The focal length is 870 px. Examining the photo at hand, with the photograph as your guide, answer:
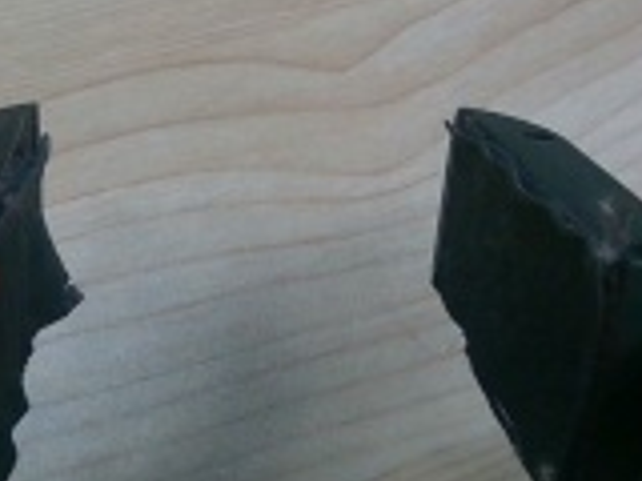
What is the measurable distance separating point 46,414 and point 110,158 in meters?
0.050

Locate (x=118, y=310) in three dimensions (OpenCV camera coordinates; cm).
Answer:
(-3.4, 1.2, 14.5)

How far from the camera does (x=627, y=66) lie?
0.181 m

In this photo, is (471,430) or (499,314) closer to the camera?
(499,314)

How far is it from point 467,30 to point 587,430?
11.6 cm

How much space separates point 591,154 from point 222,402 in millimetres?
82

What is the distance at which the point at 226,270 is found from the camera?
15.1cm

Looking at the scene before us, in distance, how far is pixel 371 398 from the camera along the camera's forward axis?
0.143 metres

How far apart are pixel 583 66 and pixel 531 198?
10.2 centimetres

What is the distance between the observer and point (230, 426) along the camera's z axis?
138mm

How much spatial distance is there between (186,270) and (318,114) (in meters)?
0.042

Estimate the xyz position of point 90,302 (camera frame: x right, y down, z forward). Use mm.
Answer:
(-39, 11, 145)

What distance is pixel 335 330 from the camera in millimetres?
147

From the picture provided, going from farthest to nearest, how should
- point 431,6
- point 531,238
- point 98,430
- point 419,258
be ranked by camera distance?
point 431,6, point 419,258, point 98,430, point 531,238

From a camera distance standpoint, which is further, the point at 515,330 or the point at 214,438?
the point at 214,438

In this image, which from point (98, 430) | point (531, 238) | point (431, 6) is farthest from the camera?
point (431, 6)

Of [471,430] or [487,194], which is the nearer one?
[487,194]

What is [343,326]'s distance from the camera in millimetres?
148

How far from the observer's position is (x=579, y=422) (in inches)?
3.30

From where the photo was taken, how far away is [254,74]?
0.566ft

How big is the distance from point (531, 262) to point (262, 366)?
64mm

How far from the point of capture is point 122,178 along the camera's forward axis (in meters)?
0.158

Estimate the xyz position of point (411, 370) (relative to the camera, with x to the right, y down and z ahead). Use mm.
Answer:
(13, 20, 146)
